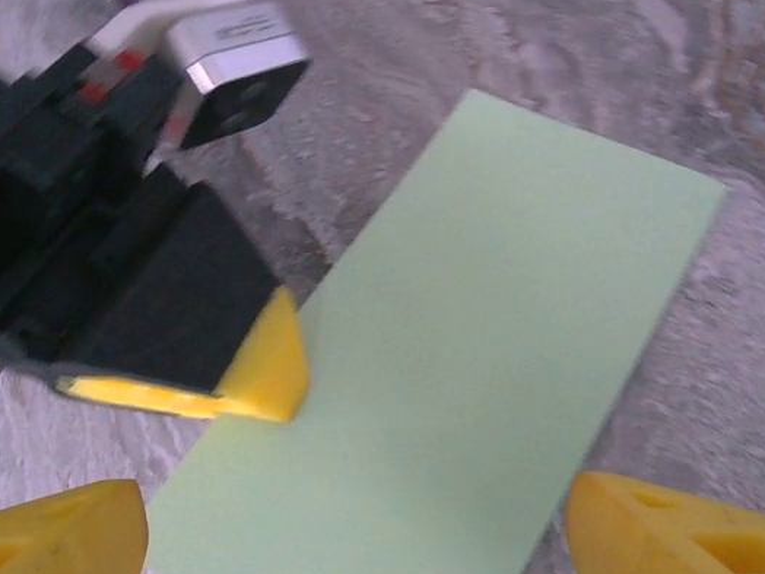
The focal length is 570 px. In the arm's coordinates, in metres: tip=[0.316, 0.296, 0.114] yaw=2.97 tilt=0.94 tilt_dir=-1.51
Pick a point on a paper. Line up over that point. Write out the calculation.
Paper: pixel (481, 324)
Spot straight below the gripper: (450, 533)
Gap right in the picture: about 0.017 m
Gap up in the picture: about 0.066 m
Picture right, in the arm's axes = (cos(yaw), sin(yaw)) = (cos(2.97), sin(2.97)) = (-0.985, 0.171)
Picture up, in the arm's axes = (-sin(yaw), cos(yaw)) = (-0.171, -0.985)
Move = gap right * picture right + gap up * picture up = 0.017 * (-0.985, 0.171) + 0.066 * (-0.171, -0.985) = (-0.028, -0.062) m
New position = tip + move = (0.316, 0.296) + (-0.028, -0.062) = (0.288, 0.234) m
Length of the move = sqrt((-0.028)^2 + (-0.062)^2) = 0.068 m
Lined up before moving (within 0.02 m)? 0.068 >= 0.02, so no
